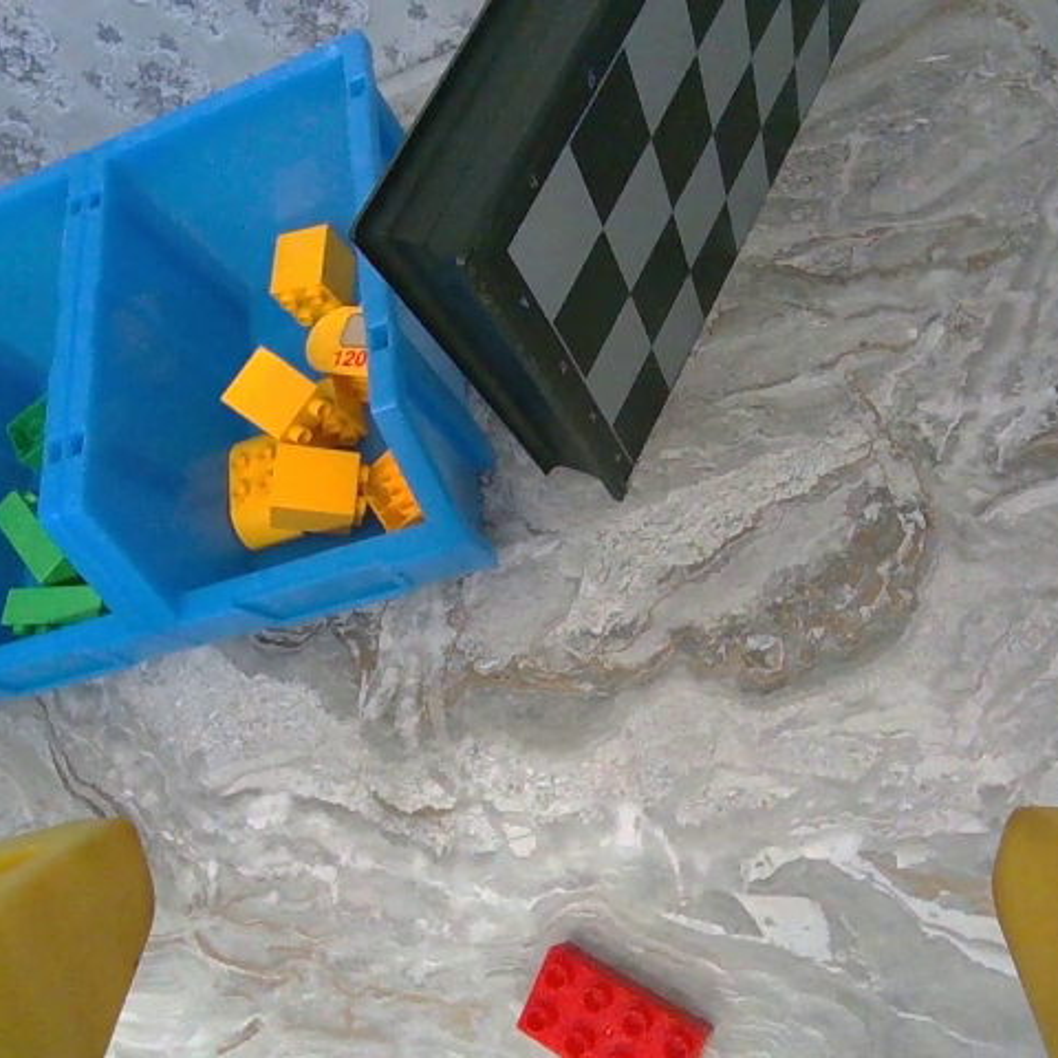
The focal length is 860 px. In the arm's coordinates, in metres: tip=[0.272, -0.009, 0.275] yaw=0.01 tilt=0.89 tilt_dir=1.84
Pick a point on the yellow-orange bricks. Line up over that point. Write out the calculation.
Yellow-orange bricks: pixel (309, 430)
Going straight down, the gripper lands at: (784, 882)
Offset right in the picture ≈ -0.193 m
Offset up in the picture ≈ 0.201 m
Picture right, in the arm's axes = (cos(yaw), sin(yaw)) = (cos(0.01), sin(0.01)) = (1.000, 0.010)
Picture up, in the arm's axes = (-sin(yaw), cos(yaw)) = (-0.010, 1.000)
Move = offset right * picture right + offset up * picture up = -0.193 * (1.000, 0.010) + 0.201 * (-0.010, 1.000) = (-0.195, 0.199) m
Target = tip + move = (0.272, -0.009) + (-0.195, 0.199) = (0.077, 0.190) m
Length of the move = sqrt((-0.195)^2 + 0.199^2) = 0.279 m
Lined up to begin with (within 0.02 m)? 0.279 >= 0.02, so no
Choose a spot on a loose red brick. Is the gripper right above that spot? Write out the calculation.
Loose red brick: pixel (613, 1010)
Going straight down, the gripper lands at: (784, 882)
Offset right in the picture ≈ -0.062 m
Offset up in the picture ≈ -0.041 m
Picture right, in the arm's axes = (cos(yaw), sin(yaw)) = (cos(0.01), sin(0.01)) = (1.000, 0.010)
Picture up, in the arm's axes = (-sin(yaw), cos(yaw)) = (-0.010, 1.000)
Move = offset right * picture right + offset up * picture up = -0.062 * (1.000, 0.010) + (-0.041) * (-0.010, 1.000) = (-0.062, -0.042) m
Target = tip + move = (0.272, -0.009) + (-0.062, -0.042) = (0.210, -0.051) m
Length of the move = sqrt((-0.062)^2 + (-0.042)^2) = 0.075 m
Lined up (within 0.02 m)? 0.075 >= 0.02, so no
